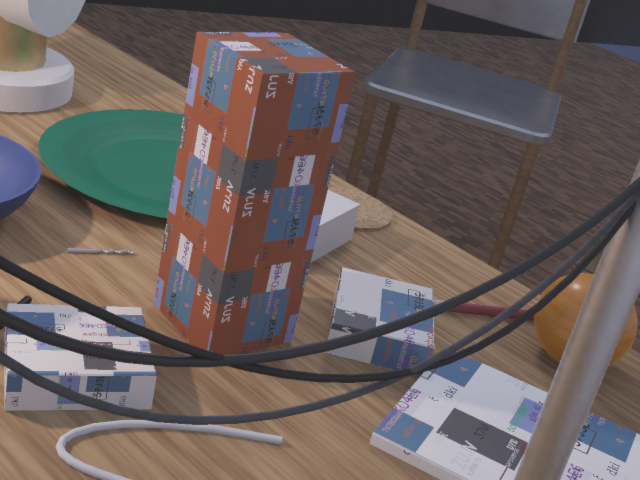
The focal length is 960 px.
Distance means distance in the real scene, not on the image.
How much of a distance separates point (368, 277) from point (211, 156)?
0.632 feet

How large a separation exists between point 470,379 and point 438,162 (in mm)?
2502

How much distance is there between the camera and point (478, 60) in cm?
446.0

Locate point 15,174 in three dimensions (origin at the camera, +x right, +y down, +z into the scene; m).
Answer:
(-0.249, -0.054, 0.785)

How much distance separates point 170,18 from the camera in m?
3.979

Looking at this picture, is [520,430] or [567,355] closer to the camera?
[567,355]

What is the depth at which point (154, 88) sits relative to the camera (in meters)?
1.104

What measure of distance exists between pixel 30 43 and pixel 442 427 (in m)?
0.587

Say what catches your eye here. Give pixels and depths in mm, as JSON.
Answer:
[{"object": "box", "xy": [376, 308], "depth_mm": 709}]

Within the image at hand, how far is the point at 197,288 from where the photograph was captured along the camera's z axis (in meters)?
0.646

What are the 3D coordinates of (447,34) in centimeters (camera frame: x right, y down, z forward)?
(63.7, -102.7, 479.3)

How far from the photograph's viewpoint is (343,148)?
3.072 metres

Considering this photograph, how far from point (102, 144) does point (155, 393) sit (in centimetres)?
37.9

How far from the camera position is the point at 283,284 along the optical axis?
0.657 metres

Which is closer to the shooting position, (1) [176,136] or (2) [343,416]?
(2) [343,416]

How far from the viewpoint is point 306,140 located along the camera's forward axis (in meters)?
0.605

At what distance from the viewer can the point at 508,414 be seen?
25.76 inches

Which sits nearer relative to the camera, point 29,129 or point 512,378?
point 512,378
